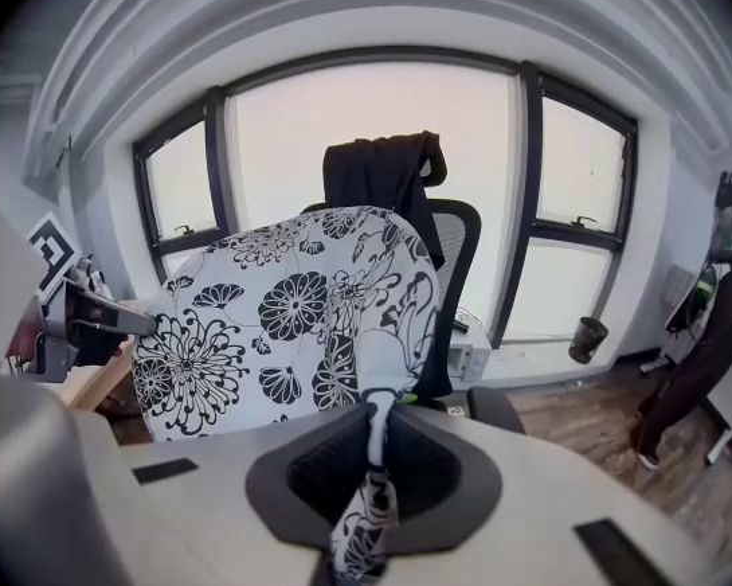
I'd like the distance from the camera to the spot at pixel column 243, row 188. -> 103.3 cm.
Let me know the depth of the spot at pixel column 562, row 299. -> 99.3 cm.
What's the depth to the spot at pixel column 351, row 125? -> 82.9 cm.
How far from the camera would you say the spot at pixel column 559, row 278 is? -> 94.4 cm.
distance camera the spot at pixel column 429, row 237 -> 44.6 cm.
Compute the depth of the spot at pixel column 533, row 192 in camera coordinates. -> 74.1 cm.
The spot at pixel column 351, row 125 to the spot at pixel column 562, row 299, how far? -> 159.3 cm.
